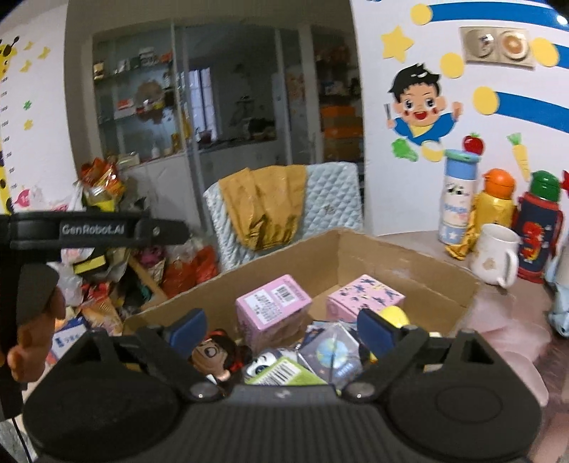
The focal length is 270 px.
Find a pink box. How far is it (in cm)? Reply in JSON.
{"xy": [364, 293], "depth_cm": 30.8}
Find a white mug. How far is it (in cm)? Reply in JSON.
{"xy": [494, 263], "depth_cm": 33.4}
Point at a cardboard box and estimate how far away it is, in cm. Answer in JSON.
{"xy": [439, 290], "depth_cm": 25.8}
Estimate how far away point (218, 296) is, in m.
0.284
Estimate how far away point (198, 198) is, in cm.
224.4
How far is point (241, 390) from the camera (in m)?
0.056
